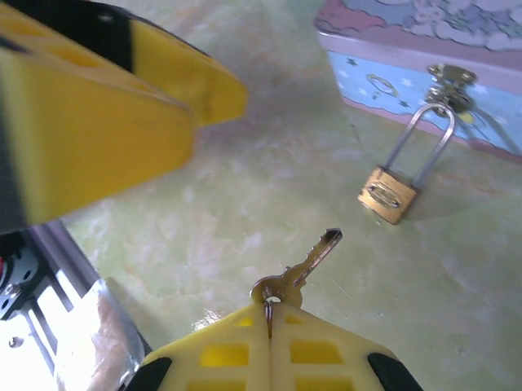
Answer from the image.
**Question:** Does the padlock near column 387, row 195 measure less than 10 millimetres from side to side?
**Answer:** no

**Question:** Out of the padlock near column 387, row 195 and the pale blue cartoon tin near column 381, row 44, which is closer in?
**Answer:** Between the padlock near column 387, row 195 and the pale blue cartoon tin near column 381, row 44, the lens is nearest to the pale blue cartoon tin.

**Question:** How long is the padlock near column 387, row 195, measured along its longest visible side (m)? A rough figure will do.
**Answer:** The maximum extent of the padlock near column 387, row 195 is roughly 0.07 metres.

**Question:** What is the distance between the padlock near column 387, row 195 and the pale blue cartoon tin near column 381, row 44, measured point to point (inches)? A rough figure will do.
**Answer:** The padlock near column 387, row 195 and the pale blue cartoon tin near column 381, row 44 are 3 inches apart.

